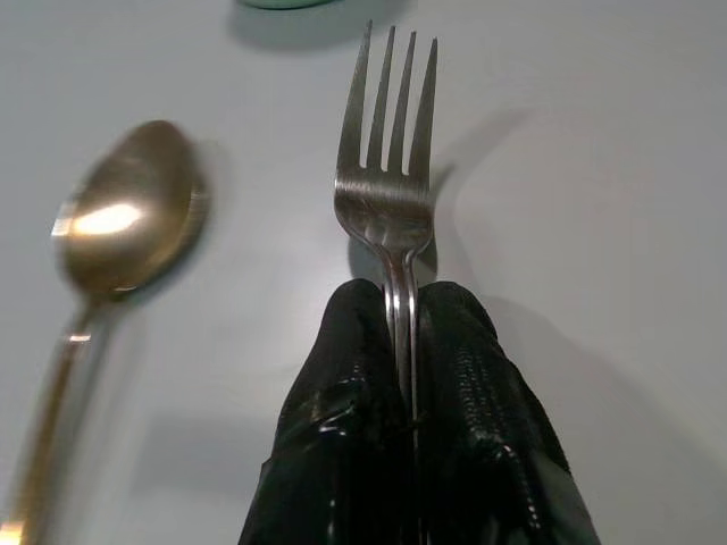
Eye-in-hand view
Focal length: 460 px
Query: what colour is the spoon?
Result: the spoon is gold.
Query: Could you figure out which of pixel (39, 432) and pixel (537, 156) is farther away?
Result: pixel (537, 156)
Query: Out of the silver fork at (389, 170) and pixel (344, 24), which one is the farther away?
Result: pixel (344, 24)
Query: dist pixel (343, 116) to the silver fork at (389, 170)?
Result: 3.4cm
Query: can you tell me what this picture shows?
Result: a silver fork is held between two black gripper fingers over a pale surface, with a gold spoon lying to the left and the edge of something green at the top.
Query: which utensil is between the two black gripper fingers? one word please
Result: fork
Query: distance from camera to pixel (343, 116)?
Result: 14.2cm
